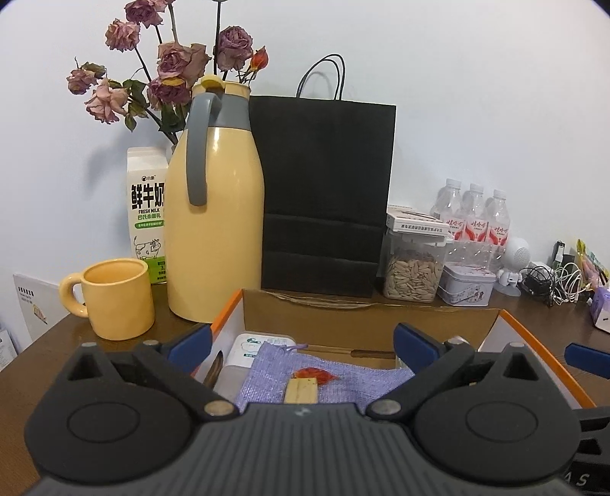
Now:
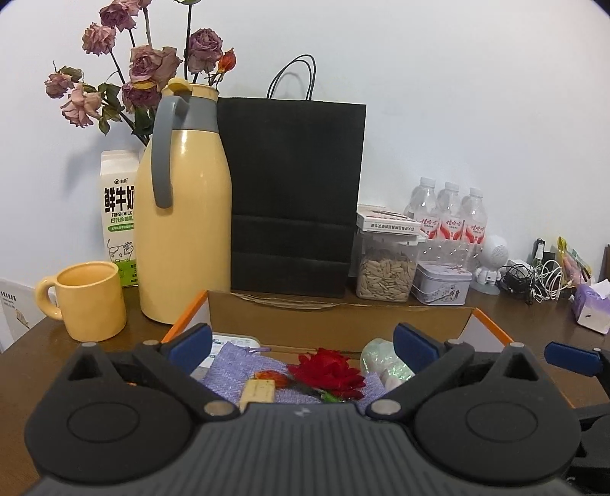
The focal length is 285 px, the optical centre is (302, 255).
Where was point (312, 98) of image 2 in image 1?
[341, 98]
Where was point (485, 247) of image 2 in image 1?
[507, 249]
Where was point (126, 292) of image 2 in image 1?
[154, 290]
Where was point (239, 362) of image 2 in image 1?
[278, 362]
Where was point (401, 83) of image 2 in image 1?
[427, 84]
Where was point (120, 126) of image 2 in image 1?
[146, 123]
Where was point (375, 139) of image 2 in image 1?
[402, 140]
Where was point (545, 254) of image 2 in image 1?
[565, 256]
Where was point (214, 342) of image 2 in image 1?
[250, 341]
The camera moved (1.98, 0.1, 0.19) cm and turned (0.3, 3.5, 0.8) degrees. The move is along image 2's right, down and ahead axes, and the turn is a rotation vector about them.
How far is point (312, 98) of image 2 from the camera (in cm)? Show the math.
In image 1: (341, 98)
Lens distortion: too large to triangulate
Depth: about 50.4 cm
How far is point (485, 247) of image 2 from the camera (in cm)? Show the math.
In image 1: (507, 249)
Lens distortion: too large to triangulate
Depth: about 54.5 cm
